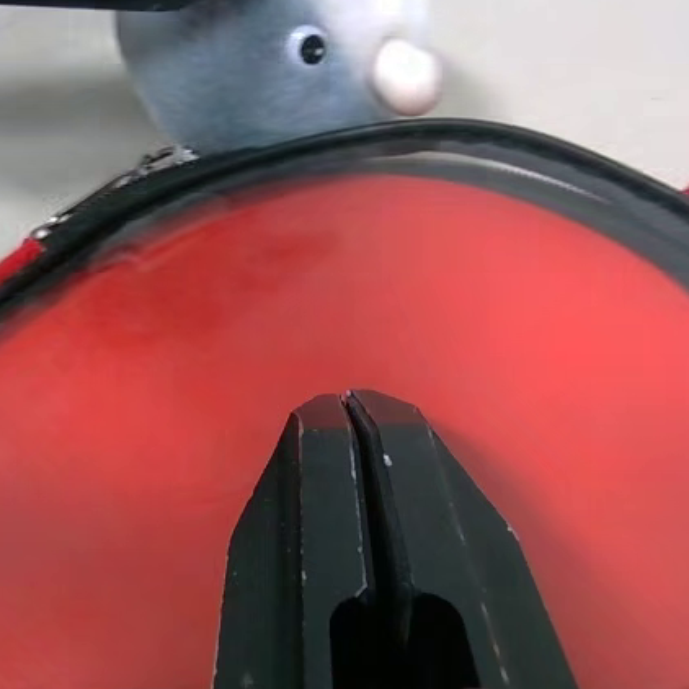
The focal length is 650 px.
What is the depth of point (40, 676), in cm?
8.8
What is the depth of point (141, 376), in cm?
11.7
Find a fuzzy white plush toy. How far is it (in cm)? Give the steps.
Position in the image: (315, 48)
Edges: (133, 80), (424, 23)
Apparent size = √((424 - 133)² + (80 - 23)²) = 297 px
Actual size ≈ 6.5 cm
Depth = focal length × actual size / apparent size = 650 × 6.5 / 297 = 14.2 cm
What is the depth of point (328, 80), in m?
0.14
